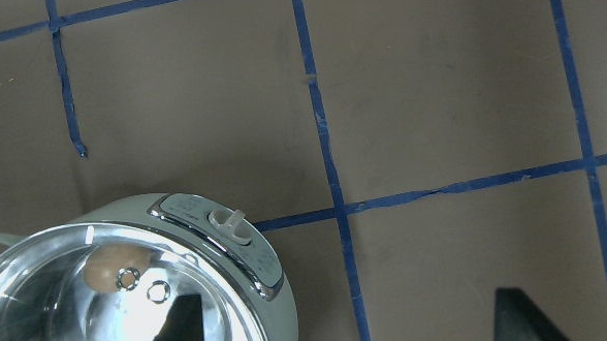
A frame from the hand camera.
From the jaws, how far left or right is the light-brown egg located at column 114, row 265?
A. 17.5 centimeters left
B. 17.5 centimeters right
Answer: A. 17.5 centimeters left
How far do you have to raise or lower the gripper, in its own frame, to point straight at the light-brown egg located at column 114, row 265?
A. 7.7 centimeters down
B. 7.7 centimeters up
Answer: A. 7.7 centimeters down
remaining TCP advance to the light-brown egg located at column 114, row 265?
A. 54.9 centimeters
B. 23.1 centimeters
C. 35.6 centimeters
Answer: B. 23.1 centimeters
